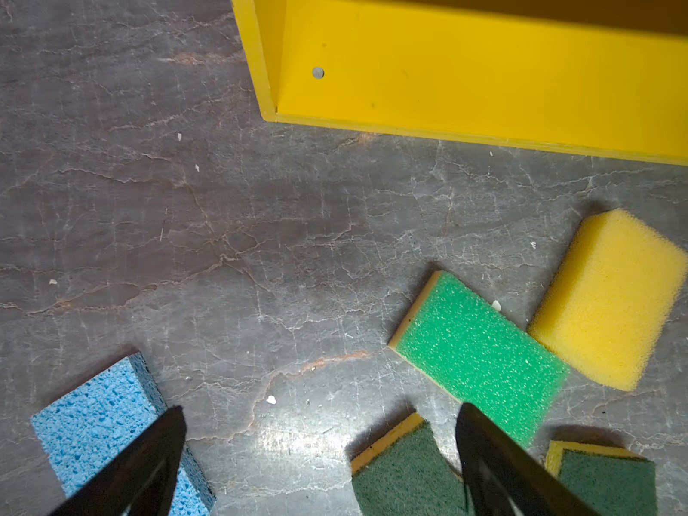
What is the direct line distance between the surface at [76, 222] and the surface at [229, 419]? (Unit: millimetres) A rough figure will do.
Straight line: 187 mm.

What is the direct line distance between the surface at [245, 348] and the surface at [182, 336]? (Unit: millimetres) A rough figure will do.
Straight line: 49 mm.

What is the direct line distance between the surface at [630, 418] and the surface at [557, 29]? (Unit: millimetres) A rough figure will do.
Straight line: 306 mm.

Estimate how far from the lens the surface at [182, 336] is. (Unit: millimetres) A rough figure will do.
Approximately 214 mm.

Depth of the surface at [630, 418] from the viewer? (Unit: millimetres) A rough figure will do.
That's 252 mm.

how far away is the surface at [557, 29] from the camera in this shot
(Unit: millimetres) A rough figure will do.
Around 263 mm.

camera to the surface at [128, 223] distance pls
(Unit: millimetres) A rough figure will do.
217 mm.

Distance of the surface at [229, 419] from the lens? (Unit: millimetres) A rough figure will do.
Approximately 213 mm.

